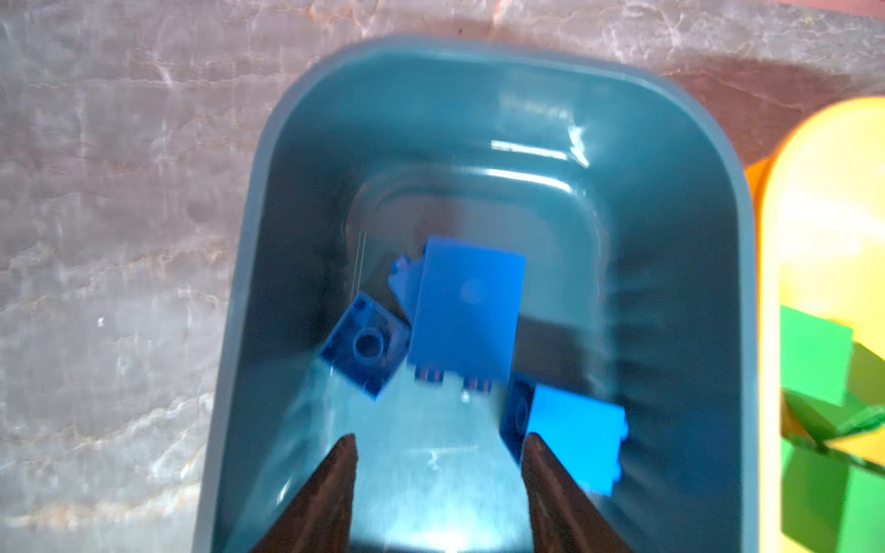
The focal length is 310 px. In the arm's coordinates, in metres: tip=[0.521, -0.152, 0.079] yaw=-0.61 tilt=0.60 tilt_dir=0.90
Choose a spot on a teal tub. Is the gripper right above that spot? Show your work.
Teal tub: at (258, 191)
Spot straight below the gripper: (431, 401)
Error right in the picture ≈ -0.055 m
Error up in the picture ≈ 0.074 m
Picture right, in the arm's axes = (cos(yaw), sin(yaw)) = (cos(-0.61), sin(-0.61)) = (0.820, -0.573)
Picture up, in the arm's axes = (-sin(yaw), cos(yaw)) = (0.573, 0.820)
Move = error right · picture right + error up · picture up = -0.055 · (0.820, -0.573) + 0.074 · (0.573, 0.820) = (-0.003, 0.092) m
Target = tip + move = (0.521, -0.152) + (-0.003, 0.092) = (0.518, -0.060) m
Length of the move = √((-0.003)² + 0.092²) = 0.092 m
Lined up (within 0.02 m)? 0.092 ≥ 0.02, so no
